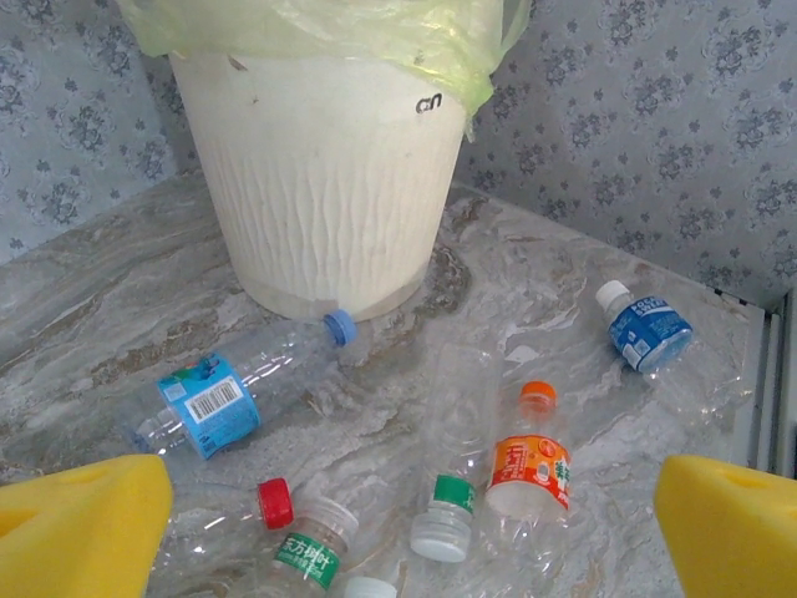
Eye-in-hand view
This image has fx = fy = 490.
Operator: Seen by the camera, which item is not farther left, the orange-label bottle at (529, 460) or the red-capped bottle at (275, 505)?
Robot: the orange-label bottle
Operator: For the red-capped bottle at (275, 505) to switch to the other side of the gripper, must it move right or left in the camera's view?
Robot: right
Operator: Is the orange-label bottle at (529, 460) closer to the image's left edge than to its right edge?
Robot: no
